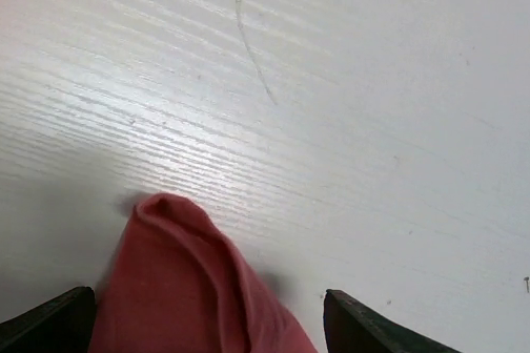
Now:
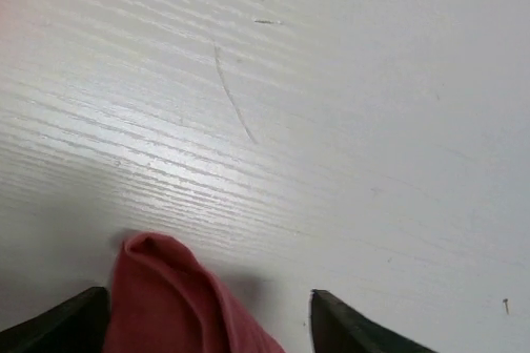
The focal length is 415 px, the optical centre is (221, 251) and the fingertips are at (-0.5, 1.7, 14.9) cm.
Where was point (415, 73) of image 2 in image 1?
[445, 35]
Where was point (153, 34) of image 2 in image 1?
out of view
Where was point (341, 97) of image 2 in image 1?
[366, 58]
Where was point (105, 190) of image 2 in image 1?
[117, 149]
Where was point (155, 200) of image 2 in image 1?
[170, 161]
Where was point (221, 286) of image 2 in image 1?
[238, 252]
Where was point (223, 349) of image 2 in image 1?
[239, 318]
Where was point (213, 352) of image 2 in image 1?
[229, 322]
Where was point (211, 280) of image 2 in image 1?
[228, 245]
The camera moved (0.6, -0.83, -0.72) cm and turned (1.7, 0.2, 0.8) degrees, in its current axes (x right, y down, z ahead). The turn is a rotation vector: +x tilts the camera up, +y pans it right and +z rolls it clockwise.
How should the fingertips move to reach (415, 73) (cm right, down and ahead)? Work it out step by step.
Match in image 1: (445, 35)
Lens distortion: small
Corrected for the turn = (445, 35) rotated by (-1.7, -0.2, -0.8) degrees = (437, 48)
Parallax in y = 48 - 73 = -25 px
Pixels from centre = 48 - 251 = -203 px
Depth = (focal length × move down - pixels from centre × move ahead) / parallax = (415 × (-0.83) - (-203) × (-0.72)) / (-25) = (-344.45 - 146.16) / (-25) = -490.61 / (-25) = 19.6 cm
Right of the camera ≈ 9.3 cm
Down from the camera ≈ -8.6 cm
Offset = (right, down, depth) - fingertips = (9.3, -8.6, 19.6) - (-0.5, 1.7, 14.9) = (9.8, -10.3, 4.7) cm
Would closing now pinch that exact spot? no
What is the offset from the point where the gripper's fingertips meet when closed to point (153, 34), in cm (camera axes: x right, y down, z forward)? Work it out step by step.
Match in image 1: out of view, so can't triangulate
Depth by eye ≈ 15.3 cm
Right of the camera = (x - centre x) × depth / focal length = (153 - 221) × 15.3 / 415 = -2.5 cm
Down from the camera = (y - centre y) × depth / focal length = (34 - 251) × 15.3 / 415 = -8.0 cm
Offset = (right, down, depth) - fingertips = (-2.5, -8.0, 15.3) - (-0.5, 1.7, 14.9) = (-2.0, -9.7, 0.4) cm
Would closing now pinch that exact spot? no
